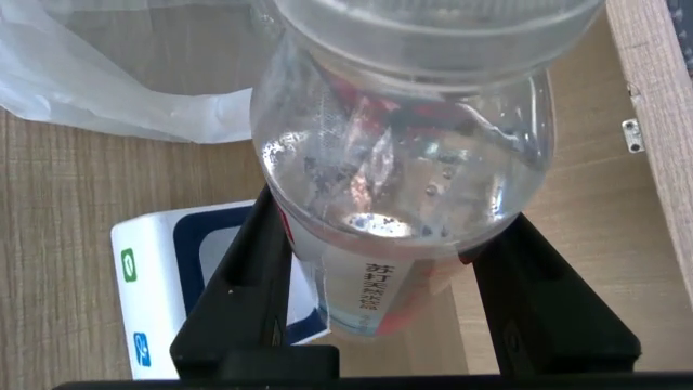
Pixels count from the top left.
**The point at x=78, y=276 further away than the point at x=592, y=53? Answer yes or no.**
No.

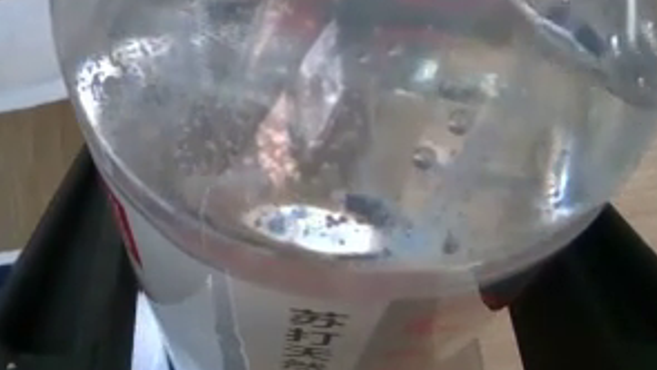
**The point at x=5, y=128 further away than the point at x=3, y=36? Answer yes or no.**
Yes.

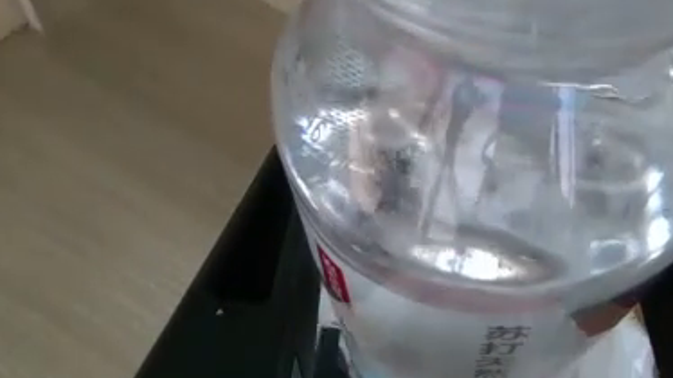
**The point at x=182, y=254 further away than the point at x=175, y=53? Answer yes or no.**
No.

